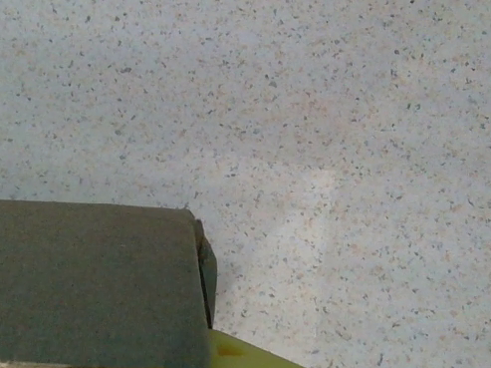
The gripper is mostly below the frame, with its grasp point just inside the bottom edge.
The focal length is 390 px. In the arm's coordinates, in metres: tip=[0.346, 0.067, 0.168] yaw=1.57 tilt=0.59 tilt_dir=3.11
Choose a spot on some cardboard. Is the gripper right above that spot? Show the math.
Cardboard: at (46, 288)
Where the gripper would land: (193, 293)
Error right in the picture ≈ -0.034 m
Error up in the picture ≈ 0.016 m
Picture right, in the arm's axes = (cos(yaw), sin(yaw)) = (cos(1.57), sin(1.57)) = (0.001, 1.000)
Picture up, in the arm's axes = (-sin(yaw), cos(yaw)) = (-1.000, 0.001)
Move = error right × picture right + error up × picture up = -0.034 × (0.001, 1.000) + 0.016 × (-1.000, 0.001) = (-0.016, -0.034) m
Target = tip + move = (0.346, 0.067) + (-0.016, -0.034) = (0.330, 0.033) m
Distance to move = √((-0.016)² + (-0.034)²) = 0.038 m
Lined up (within 0.02 m)? 0.038 ≥ 0.02, so no
